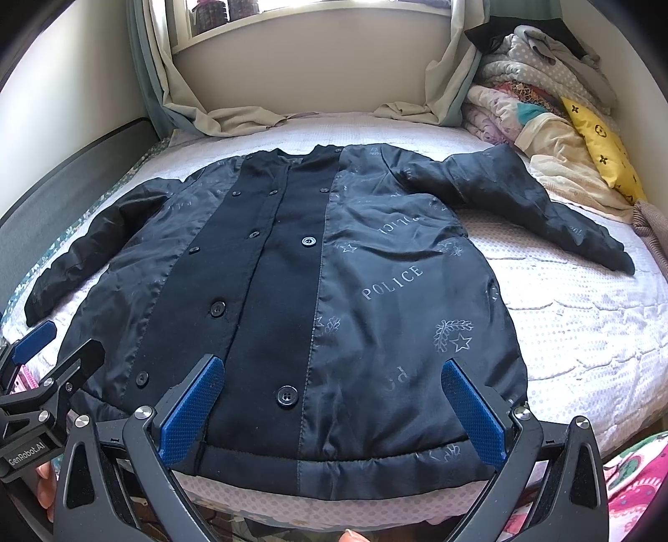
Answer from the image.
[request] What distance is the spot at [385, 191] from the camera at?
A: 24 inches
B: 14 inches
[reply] B
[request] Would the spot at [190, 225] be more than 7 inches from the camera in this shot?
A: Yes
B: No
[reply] A
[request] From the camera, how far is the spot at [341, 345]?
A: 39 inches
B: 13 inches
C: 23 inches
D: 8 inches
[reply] D
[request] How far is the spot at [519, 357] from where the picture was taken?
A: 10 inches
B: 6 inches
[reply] B
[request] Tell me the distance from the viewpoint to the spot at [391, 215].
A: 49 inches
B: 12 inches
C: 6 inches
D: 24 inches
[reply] B
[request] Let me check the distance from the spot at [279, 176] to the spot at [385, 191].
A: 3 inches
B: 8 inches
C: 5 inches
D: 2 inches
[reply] B
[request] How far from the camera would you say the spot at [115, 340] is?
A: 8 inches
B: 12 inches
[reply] A
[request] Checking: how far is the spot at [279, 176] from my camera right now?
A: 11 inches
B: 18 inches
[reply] B
